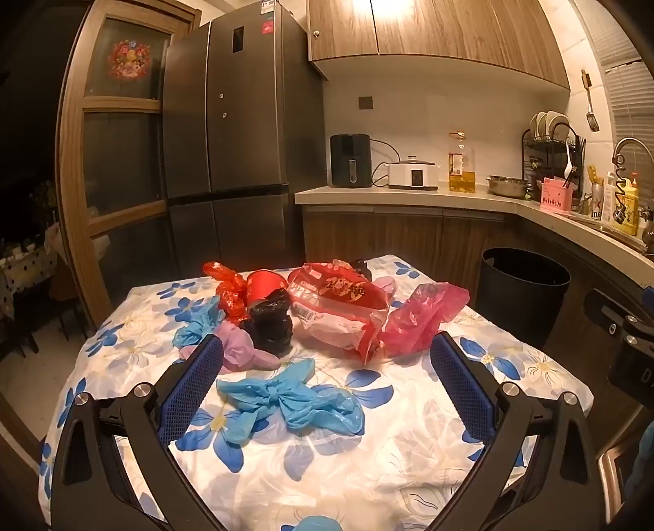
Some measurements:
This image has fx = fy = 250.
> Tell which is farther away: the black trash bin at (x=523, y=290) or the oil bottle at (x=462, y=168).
oil bottle
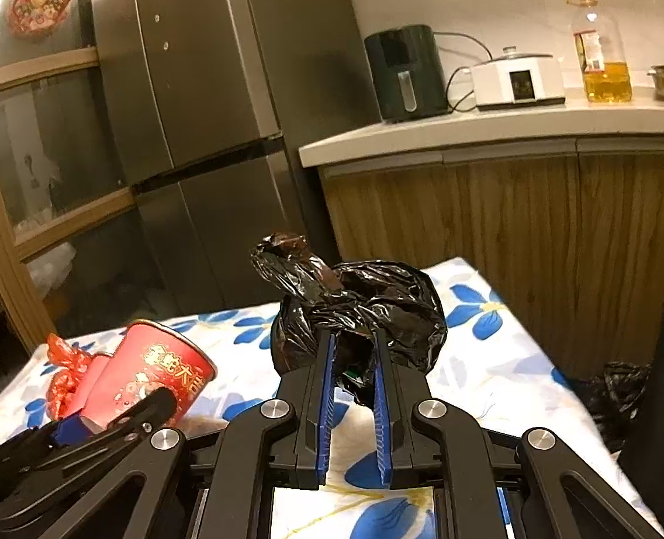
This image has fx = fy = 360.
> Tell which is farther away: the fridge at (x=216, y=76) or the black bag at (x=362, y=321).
fridge
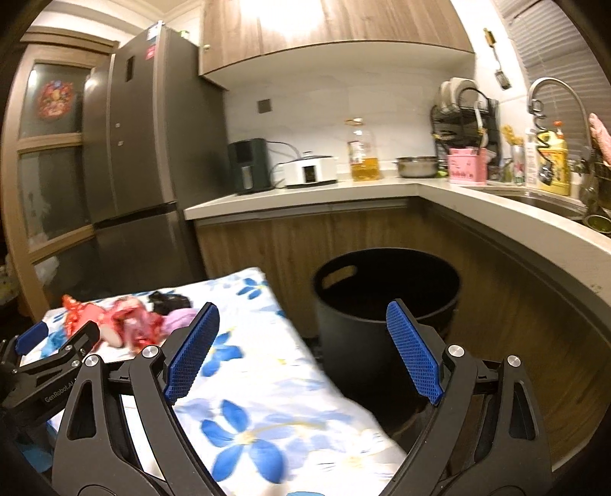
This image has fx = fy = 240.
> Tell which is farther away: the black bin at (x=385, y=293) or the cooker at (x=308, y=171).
cooker
